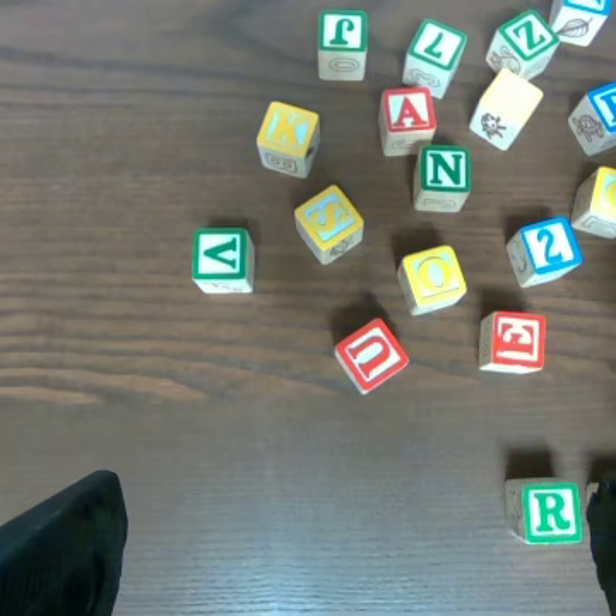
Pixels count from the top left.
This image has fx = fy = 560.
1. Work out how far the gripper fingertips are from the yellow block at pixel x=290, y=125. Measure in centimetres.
27
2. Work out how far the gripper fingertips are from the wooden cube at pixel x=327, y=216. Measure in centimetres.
24
